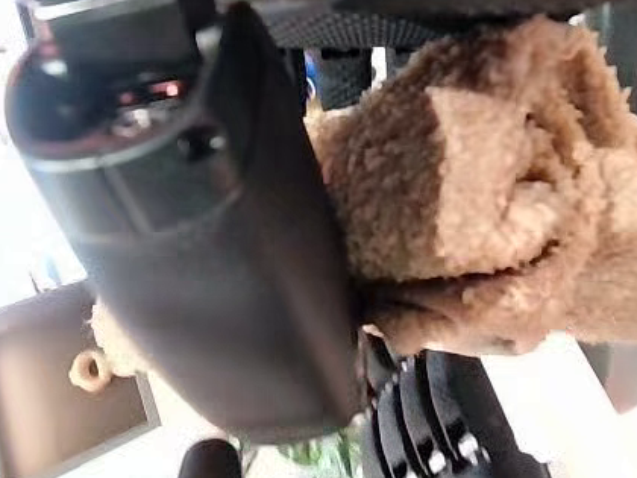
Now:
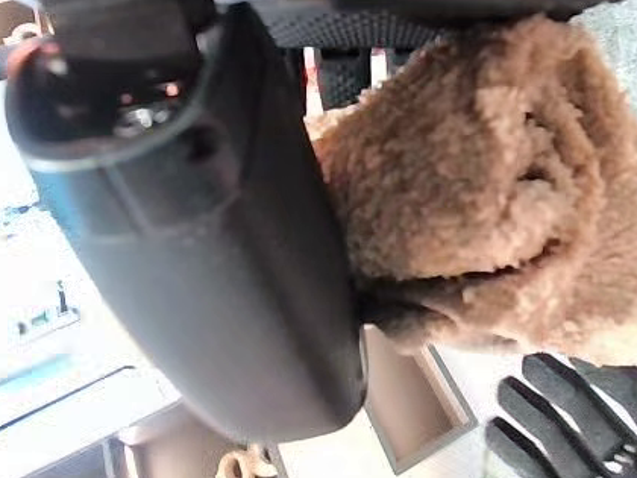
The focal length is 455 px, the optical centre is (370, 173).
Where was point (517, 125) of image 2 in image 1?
moved
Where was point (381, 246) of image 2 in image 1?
moved
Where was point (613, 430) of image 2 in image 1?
hidden
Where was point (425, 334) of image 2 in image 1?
on the gripper
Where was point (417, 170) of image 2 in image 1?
moved
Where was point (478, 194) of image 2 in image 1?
moved
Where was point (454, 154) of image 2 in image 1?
moved
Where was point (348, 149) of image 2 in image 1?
moved
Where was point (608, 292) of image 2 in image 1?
moved
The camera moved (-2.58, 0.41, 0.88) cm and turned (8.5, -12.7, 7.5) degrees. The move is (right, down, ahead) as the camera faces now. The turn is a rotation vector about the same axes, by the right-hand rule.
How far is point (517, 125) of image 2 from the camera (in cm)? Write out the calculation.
Same point in image 1: it moved, so can't triangulate
Estimated depth ≈ 7.2 cm
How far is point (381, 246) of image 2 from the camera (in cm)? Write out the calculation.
Same point in image 1: it moved, so can't triangulate
Estimated depth ≈ 8.0 cm
